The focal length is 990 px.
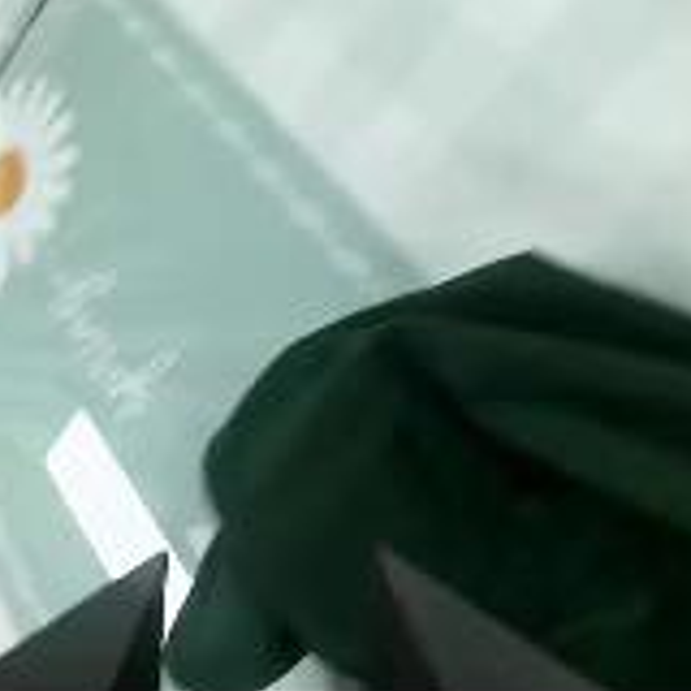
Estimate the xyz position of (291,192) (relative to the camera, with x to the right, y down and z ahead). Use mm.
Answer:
(-25, -70, 456)

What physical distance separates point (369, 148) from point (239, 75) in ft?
0.32

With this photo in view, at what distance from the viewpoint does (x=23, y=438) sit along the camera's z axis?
1.759ft

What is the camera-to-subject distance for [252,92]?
19.10 inches

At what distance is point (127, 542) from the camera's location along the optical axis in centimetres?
47.2

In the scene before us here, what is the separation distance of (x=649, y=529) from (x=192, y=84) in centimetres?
33.1

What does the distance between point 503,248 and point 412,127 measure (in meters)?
0.07

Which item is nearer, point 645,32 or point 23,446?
point 645,32

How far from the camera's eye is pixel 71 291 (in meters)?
0.54

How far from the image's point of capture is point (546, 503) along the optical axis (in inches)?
12.62

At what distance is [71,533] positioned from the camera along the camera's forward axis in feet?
1.63

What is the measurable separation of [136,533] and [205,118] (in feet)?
0.69

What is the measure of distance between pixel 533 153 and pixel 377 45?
0.10 meters

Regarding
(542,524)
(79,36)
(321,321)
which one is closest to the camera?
(542,524)

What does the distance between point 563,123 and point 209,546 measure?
22.2cm

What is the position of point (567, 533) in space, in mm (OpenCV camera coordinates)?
(69, 59, 315)

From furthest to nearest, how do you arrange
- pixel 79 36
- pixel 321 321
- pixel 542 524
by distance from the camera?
1. pixel 79 36
2. pixel 321 321
3. pixel 542 524

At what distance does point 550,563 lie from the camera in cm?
31.5

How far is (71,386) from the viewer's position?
1.709 feet

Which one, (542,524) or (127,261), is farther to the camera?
(127,261)

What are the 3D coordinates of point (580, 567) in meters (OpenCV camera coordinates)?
(0.072, 0.069, 0.311)

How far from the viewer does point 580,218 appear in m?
0.37
